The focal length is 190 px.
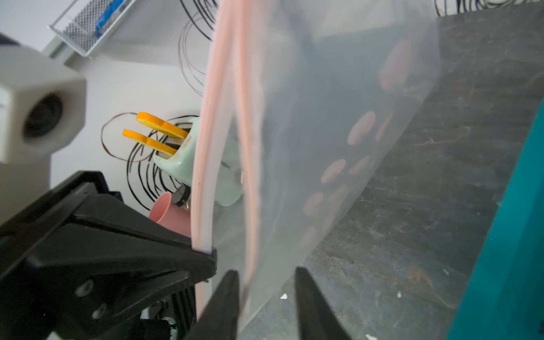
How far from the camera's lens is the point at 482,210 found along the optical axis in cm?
20.9

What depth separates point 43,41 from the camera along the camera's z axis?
0.34 meters

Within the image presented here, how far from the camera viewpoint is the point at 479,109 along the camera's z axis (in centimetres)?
25.9

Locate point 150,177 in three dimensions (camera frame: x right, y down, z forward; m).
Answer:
(-0.326, 0.021, 0.533)

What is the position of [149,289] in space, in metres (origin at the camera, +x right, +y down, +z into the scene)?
(-0.071, 0.068, 0.115)

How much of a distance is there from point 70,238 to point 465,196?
1.160 ft

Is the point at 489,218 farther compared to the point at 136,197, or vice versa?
the point at 136,197

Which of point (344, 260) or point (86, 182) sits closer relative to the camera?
point (86, 182)

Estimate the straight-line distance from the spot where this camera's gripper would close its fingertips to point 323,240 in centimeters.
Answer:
22.0

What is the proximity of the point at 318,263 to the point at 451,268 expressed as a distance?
0.482ft

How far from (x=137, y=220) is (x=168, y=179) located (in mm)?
495

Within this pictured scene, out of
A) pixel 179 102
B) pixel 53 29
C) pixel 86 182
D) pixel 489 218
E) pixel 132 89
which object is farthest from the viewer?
pixel 179 102

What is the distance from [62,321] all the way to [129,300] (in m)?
0.03

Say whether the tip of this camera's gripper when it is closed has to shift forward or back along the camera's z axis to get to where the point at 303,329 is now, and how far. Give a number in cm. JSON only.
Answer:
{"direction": "back", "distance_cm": 2.7}

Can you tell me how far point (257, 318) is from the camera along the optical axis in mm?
291

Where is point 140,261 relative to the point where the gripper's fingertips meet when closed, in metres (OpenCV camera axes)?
(-0.066, -0.006, 0.003)

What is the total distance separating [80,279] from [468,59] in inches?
19.94

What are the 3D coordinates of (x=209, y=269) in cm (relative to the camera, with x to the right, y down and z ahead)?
(-3.5, 5.7, 11.6)

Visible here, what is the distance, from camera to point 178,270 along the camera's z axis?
0.11 metres

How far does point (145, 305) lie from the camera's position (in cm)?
11.3

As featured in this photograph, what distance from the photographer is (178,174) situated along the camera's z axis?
1.181 ft

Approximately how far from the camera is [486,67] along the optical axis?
27.9 centimetres

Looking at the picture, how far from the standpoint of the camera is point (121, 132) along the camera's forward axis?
1.528 feet

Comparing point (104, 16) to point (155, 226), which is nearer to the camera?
point (155, 226)

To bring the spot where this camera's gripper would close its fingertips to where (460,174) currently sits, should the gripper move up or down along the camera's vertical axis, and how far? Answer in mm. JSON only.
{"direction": "up", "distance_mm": 45}

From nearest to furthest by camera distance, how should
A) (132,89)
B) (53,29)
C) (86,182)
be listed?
1. (86,182)
2. (53,29)
3. (132,89)

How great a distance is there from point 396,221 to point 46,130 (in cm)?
32.4
